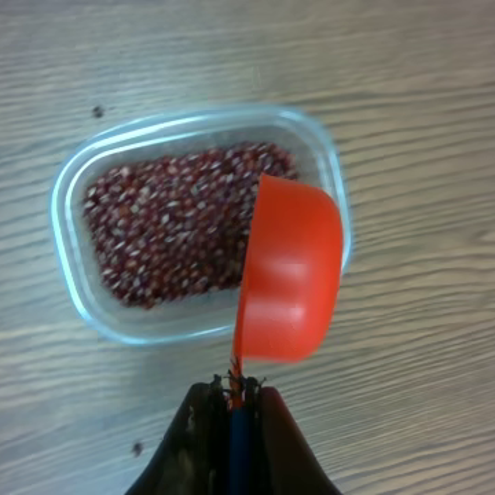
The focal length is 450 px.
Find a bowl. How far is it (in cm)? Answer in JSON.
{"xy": [179, 132], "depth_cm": 23.7}
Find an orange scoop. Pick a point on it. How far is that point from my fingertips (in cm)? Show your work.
Where the fingertips would meet: at (246, 409), depth: about 9.5 cm
Orange scoop: at (296, 234), depth: about 12.9 cm
Ahead = object depth - fingertip depth = 12.9 - 9.5 = 3.4 cm
Right of the fingertips: about 1.4 cm
Down from the fingertips: about -3.8 cm
Straight-line distance = sqrt(ahead^2 + right^2 + down^2) = sqrt(3.4^2 + 1.4^2 + (-3.8)^2) = 5.3 cm
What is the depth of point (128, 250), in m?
0.267
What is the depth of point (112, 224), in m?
0.264
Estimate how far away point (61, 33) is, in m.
0.285
